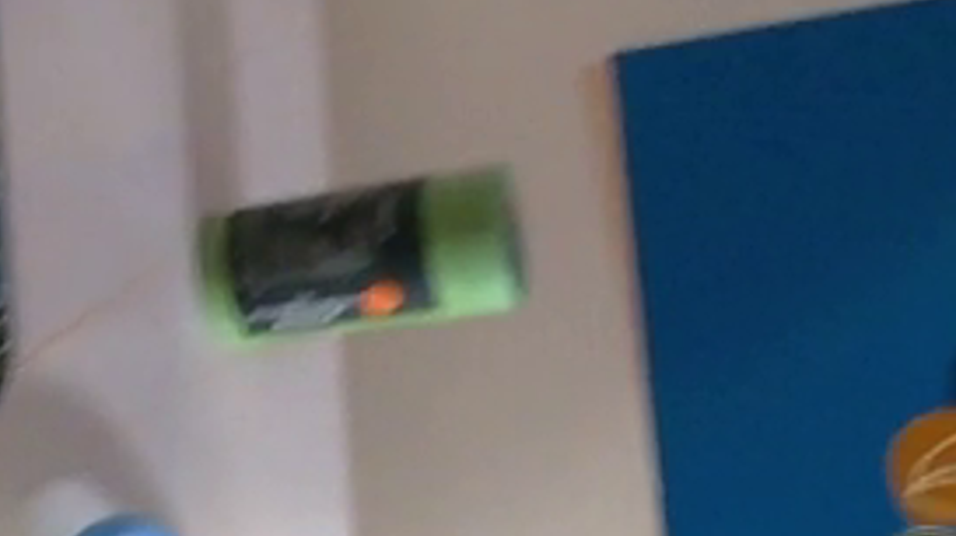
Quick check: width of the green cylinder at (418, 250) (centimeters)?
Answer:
roughly 4.7 cm
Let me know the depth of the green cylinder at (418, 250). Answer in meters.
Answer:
roughly 0.460 m
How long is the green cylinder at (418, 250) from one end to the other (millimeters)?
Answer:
roughly 112 mm
